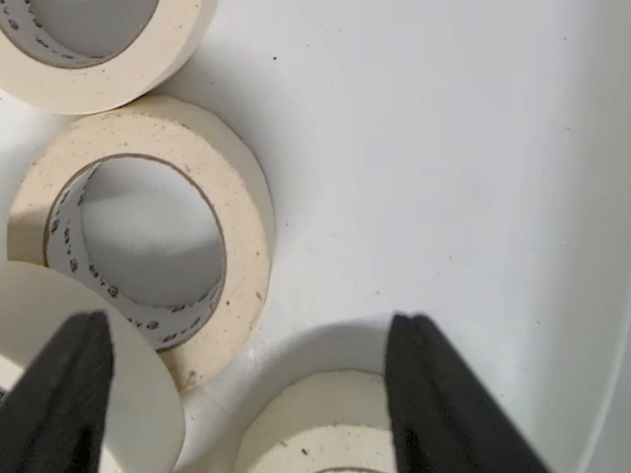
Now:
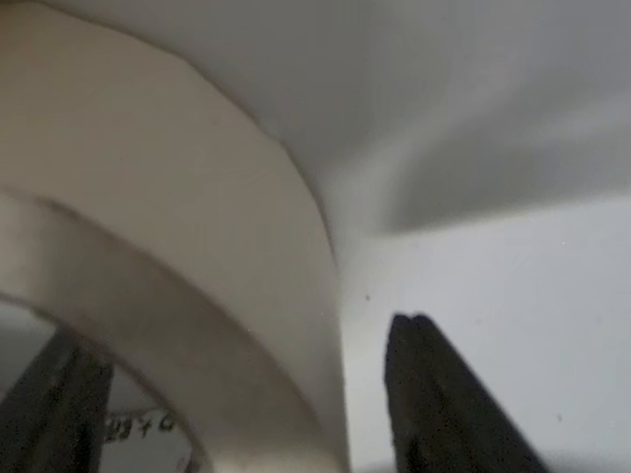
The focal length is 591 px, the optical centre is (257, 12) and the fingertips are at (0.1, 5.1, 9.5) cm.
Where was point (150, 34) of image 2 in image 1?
[198, 103]
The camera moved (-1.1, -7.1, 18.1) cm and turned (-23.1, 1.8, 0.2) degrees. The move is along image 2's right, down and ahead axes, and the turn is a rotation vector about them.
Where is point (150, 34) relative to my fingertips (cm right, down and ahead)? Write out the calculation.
Match in image 1: (198, 103)
Lens distortion: small, but non-square pixels can throw off triangulation
Estimated depth ≈ 10.0 cm
Right of the camera = (x − centre x) × depth / focal length = (150 − 257) × 10.0 / 591 = -1.8 cm
Down from the camera = (y − centre y) × depth / focal length = (34 − 12) × 10.0 / 591 = 0.4 cm
Offset = (right, down, depth) − fingertips = (-1.8, 0.4, 10.0) − (0.1, 5.1, 9.5) = (-1.9, -4.7, 0.5) cm
Between the fingers? no
